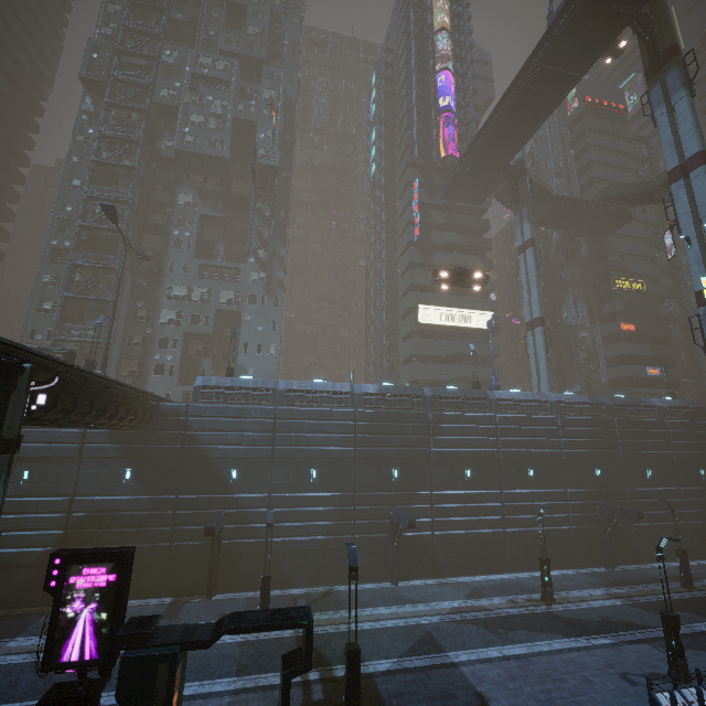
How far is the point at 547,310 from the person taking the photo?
5150 cm

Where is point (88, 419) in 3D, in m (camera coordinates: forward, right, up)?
(16.03, -12.00, -3.03)

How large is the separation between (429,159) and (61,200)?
45201mm

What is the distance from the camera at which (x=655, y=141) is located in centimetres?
6700

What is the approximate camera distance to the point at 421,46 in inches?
1986

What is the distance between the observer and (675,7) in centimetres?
6894

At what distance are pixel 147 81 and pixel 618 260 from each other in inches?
2597

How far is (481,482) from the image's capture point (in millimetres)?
28062

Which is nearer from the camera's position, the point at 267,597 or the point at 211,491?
the point at 267,597

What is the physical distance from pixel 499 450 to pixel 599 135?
186 feet

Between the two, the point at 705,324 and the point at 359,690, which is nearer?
the point at 359,690

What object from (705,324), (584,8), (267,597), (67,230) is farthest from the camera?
(67,230)

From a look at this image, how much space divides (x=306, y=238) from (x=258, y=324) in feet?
123

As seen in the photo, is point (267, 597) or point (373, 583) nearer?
point (267, 597)

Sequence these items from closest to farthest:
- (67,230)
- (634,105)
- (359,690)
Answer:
(359,690) < (67,230) < (634,105)

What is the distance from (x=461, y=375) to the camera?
4256cm

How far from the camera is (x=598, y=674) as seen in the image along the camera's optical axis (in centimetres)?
1528

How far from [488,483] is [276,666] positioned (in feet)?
63.3

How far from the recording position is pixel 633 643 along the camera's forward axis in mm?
17688

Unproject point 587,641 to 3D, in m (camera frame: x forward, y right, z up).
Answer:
(17.81, 11.83, -14.56)

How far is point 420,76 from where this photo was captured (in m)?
49.1

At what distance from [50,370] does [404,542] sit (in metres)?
23.4

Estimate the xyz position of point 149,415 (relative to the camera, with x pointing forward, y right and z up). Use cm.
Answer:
(2292, -1322, -405)
